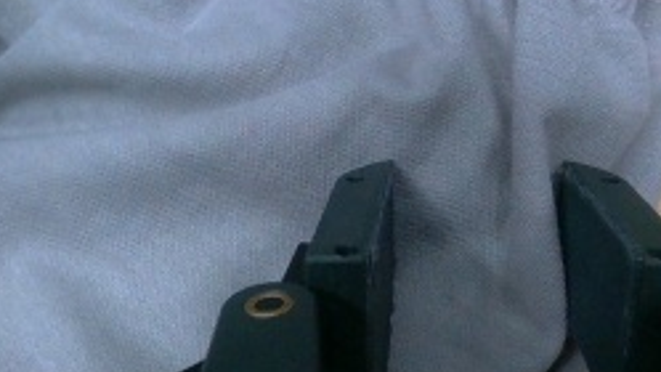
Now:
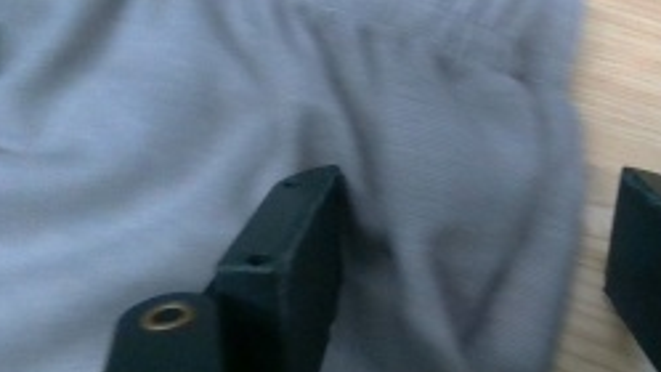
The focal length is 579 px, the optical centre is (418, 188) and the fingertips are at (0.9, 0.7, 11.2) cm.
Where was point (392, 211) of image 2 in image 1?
[517, 117]
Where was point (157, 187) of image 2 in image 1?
[295, 84]
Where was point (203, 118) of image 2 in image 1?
[342, 27]
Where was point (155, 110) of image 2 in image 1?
[299, 14]
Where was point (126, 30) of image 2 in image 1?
out of view
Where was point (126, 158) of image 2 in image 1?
[270, 52]
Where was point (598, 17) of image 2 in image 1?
out of view
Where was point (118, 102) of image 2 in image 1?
[263, 3]
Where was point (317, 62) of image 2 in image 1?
out of view
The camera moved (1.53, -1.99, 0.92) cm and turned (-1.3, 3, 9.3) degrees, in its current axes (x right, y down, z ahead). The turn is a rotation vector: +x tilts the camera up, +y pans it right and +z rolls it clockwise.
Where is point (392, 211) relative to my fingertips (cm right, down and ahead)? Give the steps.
Match in image 1: (517, 117)
Lens distortion: small
Corrected for the turn = (517, 117) rotated by (1.3, -3, -9.3) degrees = (473, 92)
Disparity in y = 92 - 211 = -119 px
Pixels from centre = 92 - 188 = -96 px
Depth = (focal length * move down - pixels from centre * move ahead) / disparity = (579 * (-1.99) - (-96) * 0.92) / (-119) = (-1152.21 - (-88.32)) / (-119) = -1063.89 / (-119) = 8.9 cm
Right of the camera = (x - centre x) * depth / focal length = (392 - 418) * 8.9 / 579 = -0.4 cm
Down from the camera = (y - centre y) * depth / focal length = (211 - 188) * 8.9 / 579 = 0.4 cm
From the fingertips = (right, down, depth) - fingertips = (-0.4, 0.4, 8.9) - (0.9, 0.7, 11.2) = (-1.3, -0.3, -2.3) cm
Would closing now pinch that exact spot? yes
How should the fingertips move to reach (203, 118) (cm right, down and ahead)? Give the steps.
Match in image 1: (342, 27)
Lens distortion: small
Corrected for the turn = (342, 27) rotated by (1.3, -3, -9.3) degrees = (284, 28)
Disparity in y = 28 - 118 = -90 px
Pixels from centre = 28 - 188 = -160 px
Depth = (focal length * move down - pixels from centre * move ahead) / disparity = (579 * (-1.99) - (-160) * 0.92) / (-90) = (-1152.21 - (-147.2)) / (-90) = -1005.01 / (-90) = 11.2 cm
Right of the camera = (x - centre x) * depth / focal length = (203 - 418) * 11.2 / 579 = -4.2 cm
Down from the camera = (y - centre y) * depth / focal length = (118 - 188) * 11.2 / 579 = -1.4 cm
From the fingertips = (right, down, depth) - fingertips = (-4.2, -1.4, 11.2) - (0.9, 0.7, 11.2) = (-5.1, -2.1, 0.0) cm
Would closing now pinch that exact spot? no
